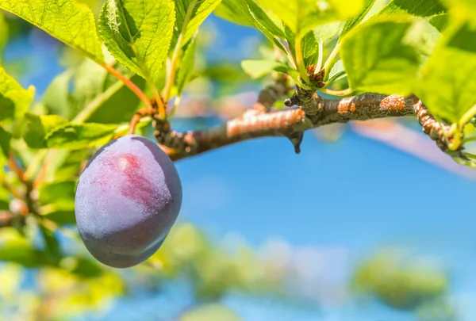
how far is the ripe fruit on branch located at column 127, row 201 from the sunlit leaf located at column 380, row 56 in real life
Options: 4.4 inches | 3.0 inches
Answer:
4.4 inches
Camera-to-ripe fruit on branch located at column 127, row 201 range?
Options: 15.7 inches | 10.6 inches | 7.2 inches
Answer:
10.6 inches
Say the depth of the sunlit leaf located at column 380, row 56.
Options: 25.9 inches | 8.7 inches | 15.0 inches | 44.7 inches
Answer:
8.7 inches
